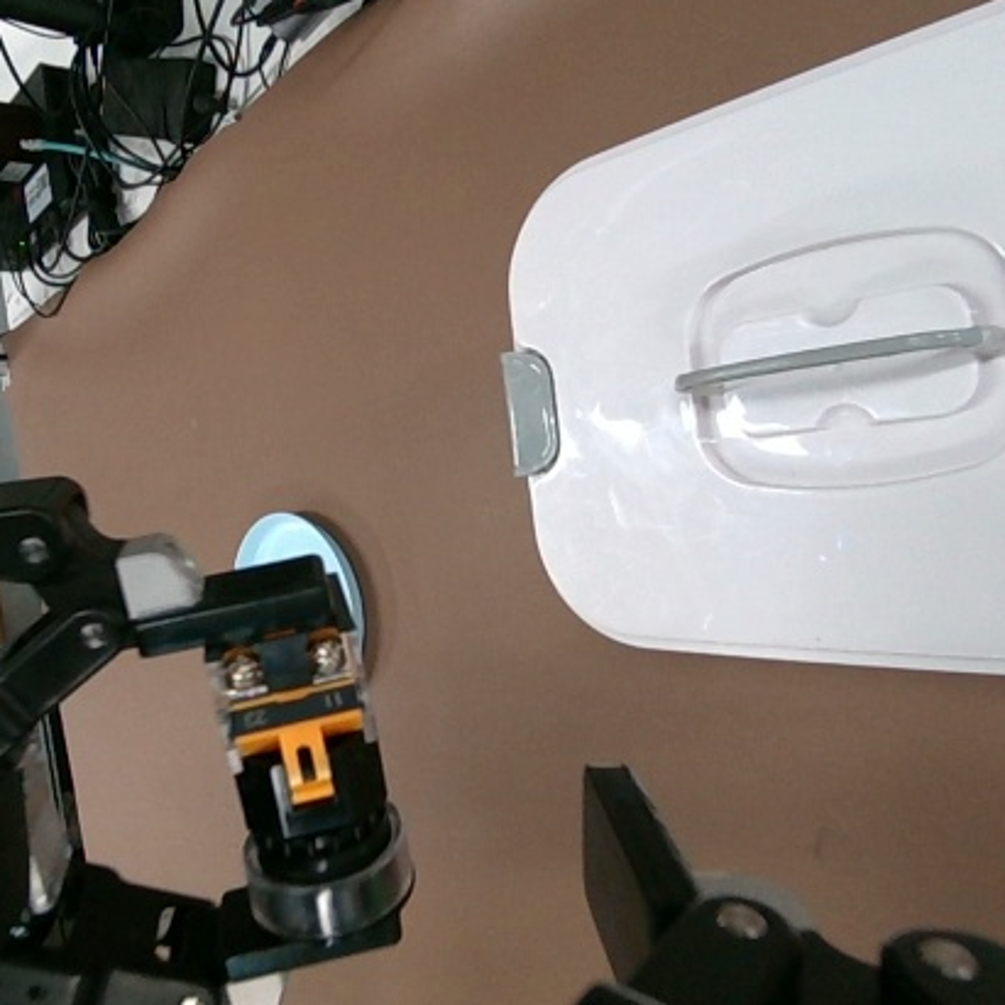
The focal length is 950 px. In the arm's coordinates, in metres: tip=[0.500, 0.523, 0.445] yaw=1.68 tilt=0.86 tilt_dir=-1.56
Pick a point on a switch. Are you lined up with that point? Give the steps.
Switch: pixel (304, 747)
Where the gripper would land, going straight down: (925, 569)
Gap right in the image: about -0.025 m
Gap up in the image: about -0.004 m
Image right, in the arm's axes = (cos(yaw), sin(yaw)) = (cos(1.68), sin(1.68)) = (-0.109, 0.994)
Image up, in the arm's axes = (-sin(yaw), cos(yaw)) = (-0.994, -0.109)
Move = gap right * image right + gap up * image up = -0.025 * (-0.109, 0.994) + (-0.004) * (-0.994, -0.109) = (0.007, -0.024) m
Goal = tip + move = (0.500, 0.523) + (0.007, -0.024) = (0.507, 0.499) m
Distance to move = sqrt(0.007^2 + (-0.024)^2) = 0.025 m
Lined up (within 0.02 m)? 0.025 >= 0.02, so no
